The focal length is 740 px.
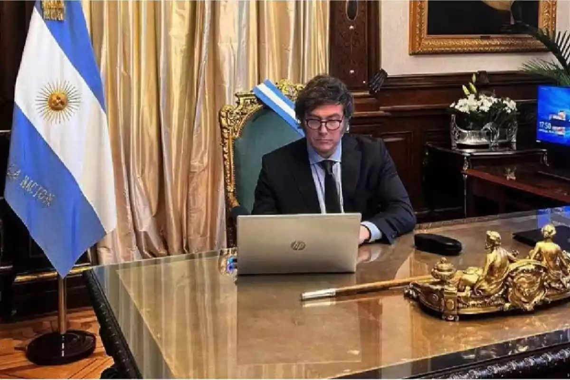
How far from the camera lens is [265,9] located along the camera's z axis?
12.9ft

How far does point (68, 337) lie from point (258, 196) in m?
1.35

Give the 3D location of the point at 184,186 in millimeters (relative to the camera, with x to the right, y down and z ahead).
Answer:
(-536, -16, 3939)

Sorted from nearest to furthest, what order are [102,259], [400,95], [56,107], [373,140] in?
1. [373,140]
2. [56,107]
3. [102,259]
4. [400,95]

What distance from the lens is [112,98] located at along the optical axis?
3689 millimetres

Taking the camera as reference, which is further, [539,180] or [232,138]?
[539,180]

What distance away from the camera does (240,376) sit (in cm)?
130

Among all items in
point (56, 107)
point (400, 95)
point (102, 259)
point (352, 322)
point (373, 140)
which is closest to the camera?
point (352, 322)

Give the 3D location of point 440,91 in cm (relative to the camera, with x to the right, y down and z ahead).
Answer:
(97, -61, 459)

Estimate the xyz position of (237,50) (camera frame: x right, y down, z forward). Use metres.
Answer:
(-0.25, -0.74, 3.88)

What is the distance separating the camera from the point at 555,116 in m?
3.84

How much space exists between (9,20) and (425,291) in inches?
104

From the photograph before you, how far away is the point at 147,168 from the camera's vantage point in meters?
3.84

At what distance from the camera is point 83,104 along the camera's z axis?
320cm

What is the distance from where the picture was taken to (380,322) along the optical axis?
5.07ft

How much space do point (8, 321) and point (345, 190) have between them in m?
1.99

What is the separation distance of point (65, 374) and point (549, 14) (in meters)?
3.70

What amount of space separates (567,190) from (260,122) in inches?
55.3

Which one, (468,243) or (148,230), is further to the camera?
(148,230)

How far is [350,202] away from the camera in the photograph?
258 centimetres

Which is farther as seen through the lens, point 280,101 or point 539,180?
point 539,180

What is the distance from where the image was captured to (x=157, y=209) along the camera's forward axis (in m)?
3.94

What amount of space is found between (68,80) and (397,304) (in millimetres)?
2047
